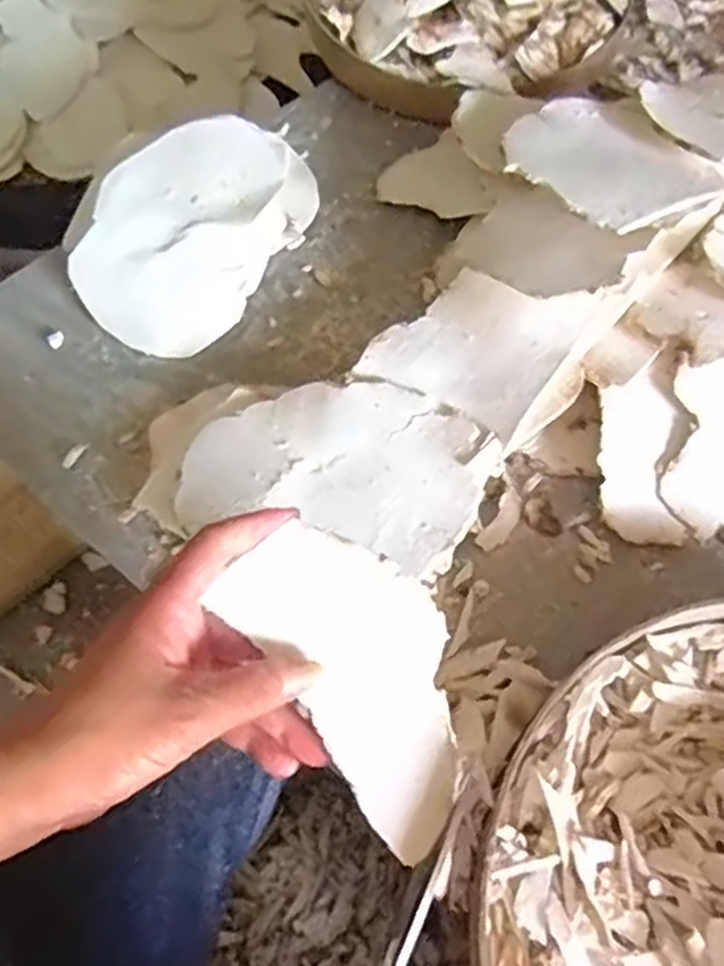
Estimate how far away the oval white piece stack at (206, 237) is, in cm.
57.6
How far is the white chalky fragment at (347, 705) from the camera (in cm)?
32.7
